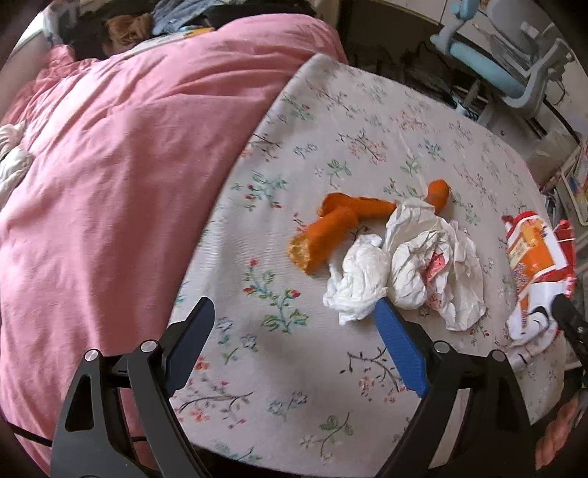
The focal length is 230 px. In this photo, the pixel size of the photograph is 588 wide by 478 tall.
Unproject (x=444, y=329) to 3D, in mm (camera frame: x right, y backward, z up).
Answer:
(116, -134, -68)

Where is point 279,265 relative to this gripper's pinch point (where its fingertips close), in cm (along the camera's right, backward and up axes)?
(-0.9, -1.7, 1.8)

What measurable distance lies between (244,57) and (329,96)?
124 millimetres

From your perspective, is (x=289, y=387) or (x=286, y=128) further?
(x=286, y=128)

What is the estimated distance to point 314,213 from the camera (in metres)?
0.17

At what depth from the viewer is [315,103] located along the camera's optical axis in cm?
23.2

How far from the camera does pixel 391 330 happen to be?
0.303 feet

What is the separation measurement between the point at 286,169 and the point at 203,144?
0.07 metres

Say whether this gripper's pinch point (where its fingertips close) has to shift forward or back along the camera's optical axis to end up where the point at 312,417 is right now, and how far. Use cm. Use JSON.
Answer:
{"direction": "back", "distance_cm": 2.5}

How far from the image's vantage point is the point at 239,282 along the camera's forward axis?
0.460 ft

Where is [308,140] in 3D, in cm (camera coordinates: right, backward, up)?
(1.6, -20.4, 9.6)

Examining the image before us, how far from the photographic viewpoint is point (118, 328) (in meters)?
0.11

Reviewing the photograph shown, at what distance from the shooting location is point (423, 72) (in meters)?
0.88

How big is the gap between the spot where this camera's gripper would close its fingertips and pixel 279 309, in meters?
0.01

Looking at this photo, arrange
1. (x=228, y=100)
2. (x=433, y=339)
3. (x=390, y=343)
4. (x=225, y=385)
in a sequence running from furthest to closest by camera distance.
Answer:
(x=228, y=100)
(x=433, y=339)
(x=225, y=385)
(x=390, y=343)

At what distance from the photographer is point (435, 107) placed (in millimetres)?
274

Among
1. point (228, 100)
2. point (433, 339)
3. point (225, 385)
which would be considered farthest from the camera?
point (228, 100)

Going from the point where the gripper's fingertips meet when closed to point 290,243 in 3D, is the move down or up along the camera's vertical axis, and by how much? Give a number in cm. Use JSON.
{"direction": "up", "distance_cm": 3.2}

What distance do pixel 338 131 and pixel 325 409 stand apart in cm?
24.3

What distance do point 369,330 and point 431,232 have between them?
77 millimetres

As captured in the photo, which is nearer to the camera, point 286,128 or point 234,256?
point 234,256

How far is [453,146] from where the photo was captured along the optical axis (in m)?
0.23

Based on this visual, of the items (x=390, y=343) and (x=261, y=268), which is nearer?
(x=390, y=343)

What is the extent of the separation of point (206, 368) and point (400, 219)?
0.507 ft

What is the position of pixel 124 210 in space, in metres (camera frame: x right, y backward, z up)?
(-0.115, -0.123, 0.020)

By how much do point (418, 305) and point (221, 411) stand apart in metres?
0.14

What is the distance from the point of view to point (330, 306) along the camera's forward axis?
0.438 ft
